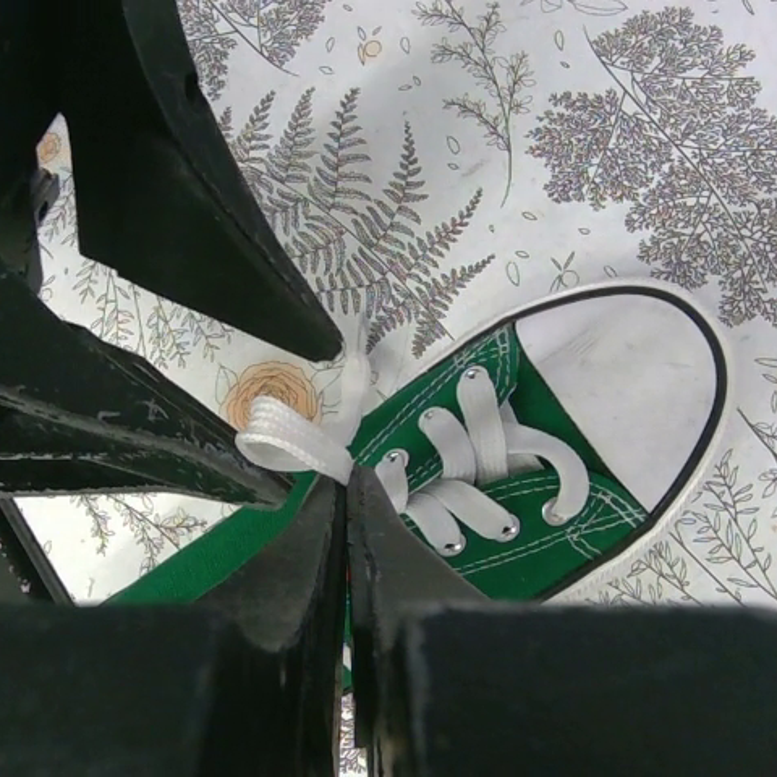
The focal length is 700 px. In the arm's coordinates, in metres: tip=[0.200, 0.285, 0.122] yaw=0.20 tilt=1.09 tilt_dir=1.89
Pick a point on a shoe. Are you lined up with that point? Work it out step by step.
Shoe: at (538, 452)
Going straight down, the gripper lands at: (423, 505)
Offset right in the image ≈ 0.041 m
Offset up in the image ≈ 0.012 m
Image right, in the arm's axes = (cos(yaw), sin(yaw)) = (cos(0.20), sin(0.20)) = (0.980, 0.199)
Image up, in the arm's axes = (-sin(yaw), cos(yaw)) = (-0.199, 0.980)
Move = offset right · image right + offset up · image up = 0.041 · (0.980, 0.199) + 0.012 · (-0.199, 0.980) = (0.038, 0.020) m
Goal = tip + move = (0.200, 0.285) + (0.038, 0.020) = (0.238, 0.305) m
Length of the move = √(0.038² + 0.020²) = 0.043 m
Lined up (within 0.02 m)? 0.043 ≥ 0.02, so no
